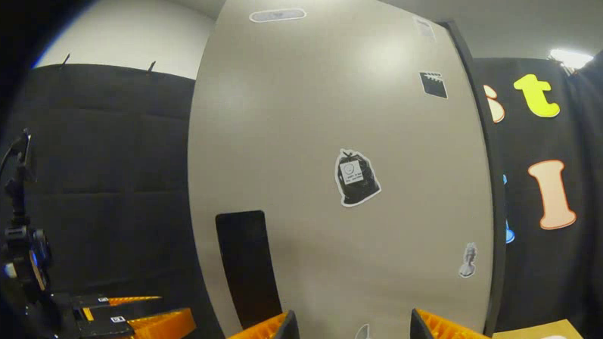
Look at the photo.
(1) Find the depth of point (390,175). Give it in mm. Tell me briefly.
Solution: Maybe 245 millimetres.
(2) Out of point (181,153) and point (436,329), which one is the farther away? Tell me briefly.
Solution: I think point (181,153).
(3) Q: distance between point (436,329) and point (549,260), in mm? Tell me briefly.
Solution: It comes to 881 millimetres.
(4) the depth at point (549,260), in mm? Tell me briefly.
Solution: 433 millimetres or so.
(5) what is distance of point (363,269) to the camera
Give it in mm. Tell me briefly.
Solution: Around 224 millimetres.
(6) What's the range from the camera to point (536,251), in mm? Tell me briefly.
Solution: It's 481 millimetres away.
